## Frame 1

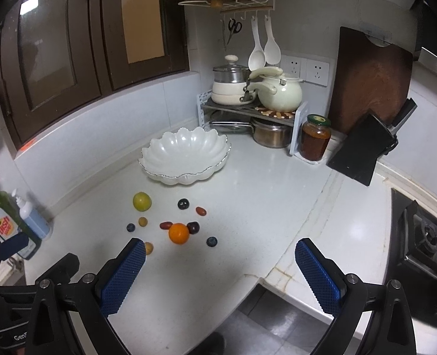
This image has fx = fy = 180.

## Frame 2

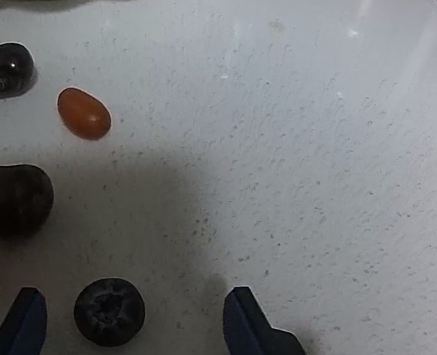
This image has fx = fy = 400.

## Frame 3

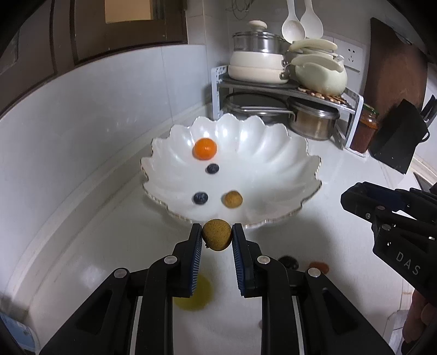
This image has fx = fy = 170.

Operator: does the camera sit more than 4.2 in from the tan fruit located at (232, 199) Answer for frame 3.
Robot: yes
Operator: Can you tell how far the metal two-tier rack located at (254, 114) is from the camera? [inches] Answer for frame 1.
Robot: Somewhere near 22.7 in.
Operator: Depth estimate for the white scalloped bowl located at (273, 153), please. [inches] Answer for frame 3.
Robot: Around 12.6 in.
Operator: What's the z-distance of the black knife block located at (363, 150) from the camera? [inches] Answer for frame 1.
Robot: That's 16.6 in.
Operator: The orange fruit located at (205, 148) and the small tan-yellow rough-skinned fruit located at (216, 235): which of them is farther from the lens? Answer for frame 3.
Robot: It's the orange fruit.
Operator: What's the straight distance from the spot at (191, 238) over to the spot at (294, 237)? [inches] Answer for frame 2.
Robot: It comes to 1.6 in.
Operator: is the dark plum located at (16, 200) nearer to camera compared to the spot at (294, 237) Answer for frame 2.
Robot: yes
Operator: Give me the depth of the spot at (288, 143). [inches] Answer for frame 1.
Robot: Close to 24.9 in.
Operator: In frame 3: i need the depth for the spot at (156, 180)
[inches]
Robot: Depth: 9.3 in.
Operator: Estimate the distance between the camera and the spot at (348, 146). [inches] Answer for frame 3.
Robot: I'd say 13.5 in.
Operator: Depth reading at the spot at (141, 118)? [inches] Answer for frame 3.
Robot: 12.1 in from the camera.
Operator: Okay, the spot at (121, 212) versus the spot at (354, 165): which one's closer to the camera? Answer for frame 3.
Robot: Closer: the spot at (121, 212)
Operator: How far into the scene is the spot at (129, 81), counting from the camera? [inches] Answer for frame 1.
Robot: Roughly 21.4 in.
